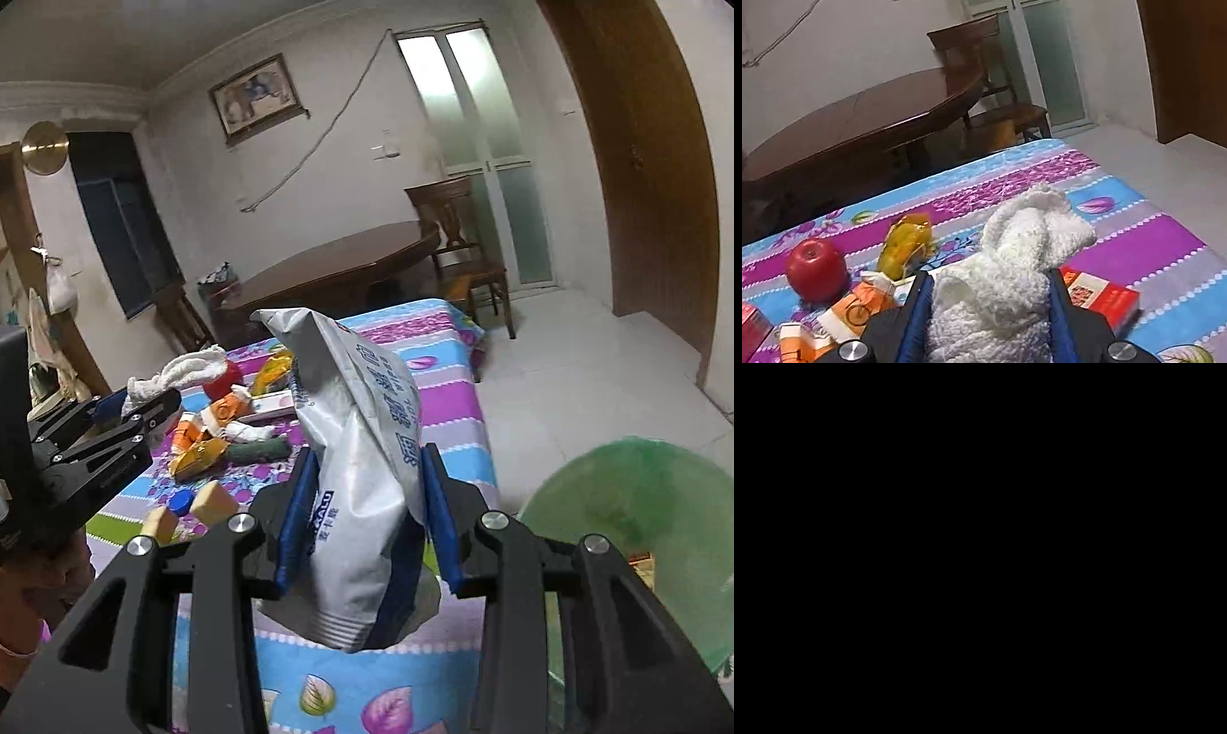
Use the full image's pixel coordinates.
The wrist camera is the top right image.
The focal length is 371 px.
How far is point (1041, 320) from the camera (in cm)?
10.0
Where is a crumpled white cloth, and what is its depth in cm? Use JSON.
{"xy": [1007, 306], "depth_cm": 9.9}
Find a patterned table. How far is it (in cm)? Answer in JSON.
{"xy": [1202, 275], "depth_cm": 28.0}
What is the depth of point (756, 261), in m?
0.514
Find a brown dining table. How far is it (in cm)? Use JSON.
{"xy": [867, 130], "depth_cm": 104.0}
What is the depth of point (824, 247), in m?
0.385
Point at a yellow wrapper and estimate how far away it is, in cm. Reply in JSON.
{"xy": [904, 245], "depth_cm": 39.1}
